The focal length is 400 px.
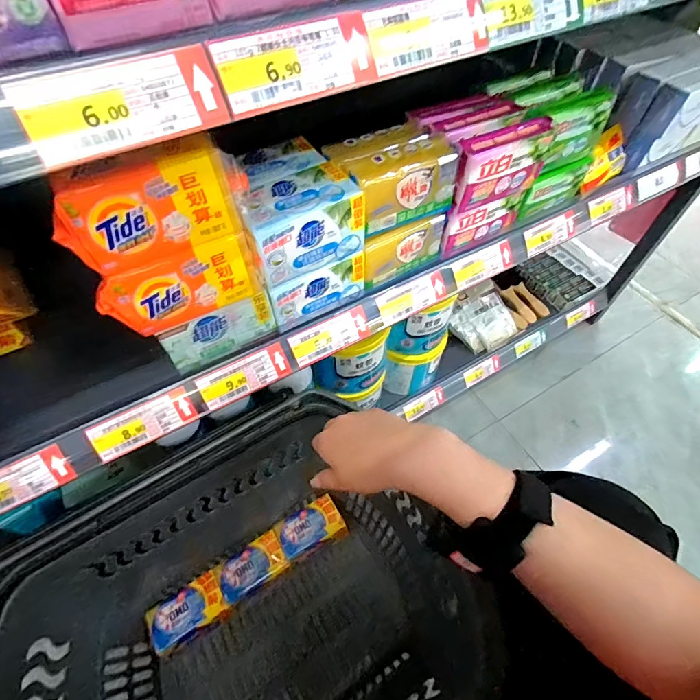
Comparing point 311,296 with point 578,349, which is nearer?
point 311,296

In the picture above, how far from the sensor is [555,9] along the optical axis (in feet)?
0.955

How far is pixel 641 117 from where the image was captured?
0.556 metres

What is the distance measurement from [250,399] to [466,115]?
42.7cm

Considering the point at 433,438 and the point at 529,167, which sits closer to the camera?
the point at 433,438

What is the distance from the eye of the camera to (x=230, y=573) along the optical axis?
24.64 inches

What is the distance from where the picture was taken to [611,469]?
2.757ft

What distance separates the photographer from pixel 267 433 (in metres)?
0.490

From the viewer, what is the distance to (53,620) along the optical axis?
1.444 ft

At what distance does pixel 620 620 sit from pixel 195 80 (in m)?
0.388

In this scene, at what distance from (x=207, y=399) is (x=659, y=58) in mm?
776

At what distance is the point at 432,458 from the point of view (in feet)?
0.945

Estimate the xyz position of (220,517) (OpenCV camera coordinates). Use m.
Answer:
(-0.214, 0.276, 0.668)

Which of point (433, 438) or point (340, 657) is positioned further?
point (340, 657)

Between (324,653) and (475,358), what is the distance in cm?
59.2

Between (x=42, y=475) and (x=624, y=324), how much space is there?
49.17 inches

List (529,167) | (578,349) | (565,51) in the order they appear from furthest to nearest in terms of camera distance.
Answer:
(578,349), (565,51), (529,167)

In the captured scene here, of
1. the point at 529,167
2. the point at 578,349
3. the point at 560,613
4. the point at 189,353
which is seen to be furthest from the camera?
the point at 578,349

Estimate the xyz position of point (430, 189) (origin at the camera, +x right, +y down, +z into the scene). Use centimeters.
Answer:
(8.0, -15.9, 40.2)

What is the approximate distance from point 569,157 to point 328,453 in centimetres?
45.5

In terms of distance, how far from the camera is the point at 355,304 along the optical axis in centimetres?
46.1

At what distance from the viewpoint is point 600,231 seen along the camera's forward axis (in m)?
1.263

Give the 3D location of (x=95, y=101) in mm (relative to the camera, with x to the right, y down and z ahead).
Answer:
(-124, -121, 198)
